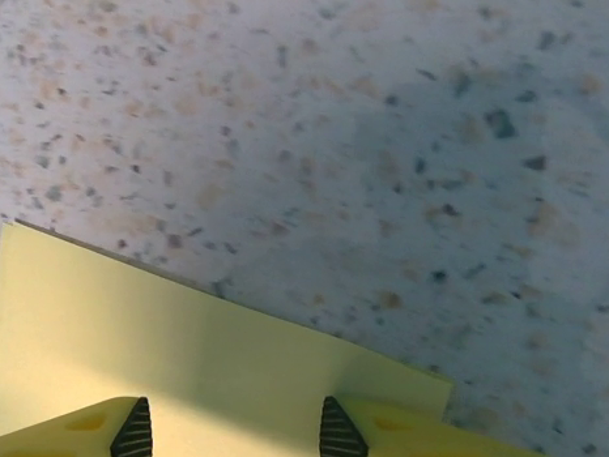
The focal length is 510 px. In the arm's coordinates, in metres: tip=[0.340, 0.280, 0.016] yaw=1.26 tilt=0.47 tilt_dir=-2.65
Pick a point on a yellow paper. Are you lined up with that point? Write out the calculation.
Yellow paper: at (89, 328)
Spot straight below the gripper: (248, 405)
Offset right in the picture ≈ -0.036 m
Offset up in the picture ≈ 0.011 m
Picture right, in the arm's axes = (cos(yaw), sin(yaw)) = (cos(1.26), sin(1.26)) = (0.306, 0.952)
Picture up, in the arm's axes = (-sin(yaw), cos(yaw)) = (-0.952, 0.306)
Move = offset right × picture right + offset up × picture up = -0.036 × (0.306, 0.952) + 0.011 × (-0.952, 0.306) = (-0.021, -0.031) m
Goal = tip + move = (0.340, 0.280) + (-0.021, -0.031) = (0.319, 0.249) m
Length of the move = √((-0.021)² + (-0.031)²) = 0.037 m
Lined up (within 0.02 m)? 0.037 ≥ 0.02, so no
